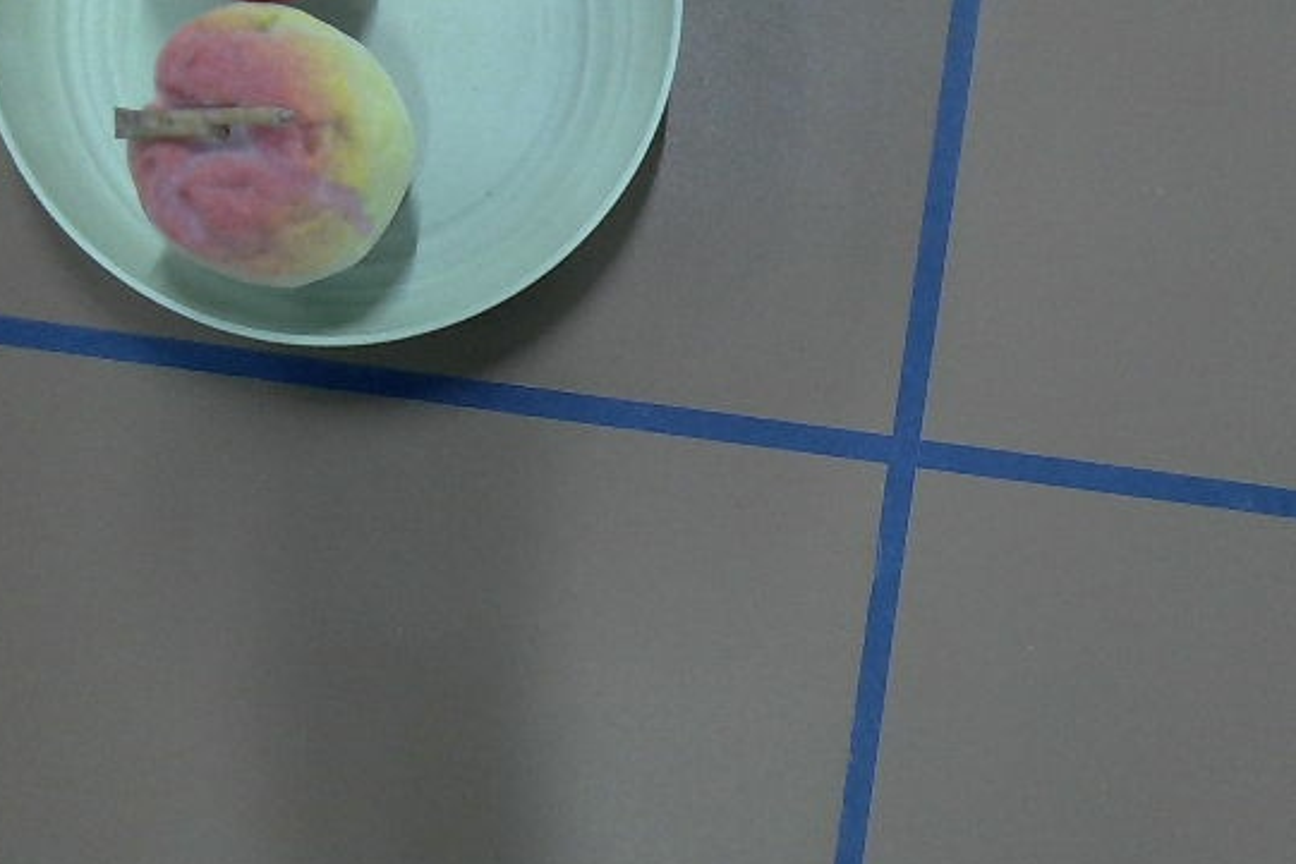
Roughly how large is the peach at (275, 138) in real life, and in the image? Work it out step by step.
True size ≈ 7.8 cm
Endpoints: (211, 267), (331, 27)
Size in pixels = √((331 − 211)² + (267 − 27)²) = 268 px
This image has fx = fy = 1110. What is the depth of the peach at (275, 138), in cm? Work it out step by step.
Distance = focal length × true size ÷ size in pixels = 1110 × 7.8 ÷ 268 = 32.3 cm
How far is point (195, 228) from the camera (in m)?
0.315
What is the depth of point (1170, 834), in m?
0.402
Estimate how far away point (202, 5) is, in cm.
37.5
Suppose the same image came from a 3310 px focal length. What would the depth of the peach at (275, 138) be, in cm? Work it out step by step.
Distance = focal length × true size ÷ size in pixels = 3310 × 7.8 ÷ 268 = 96.3 cm
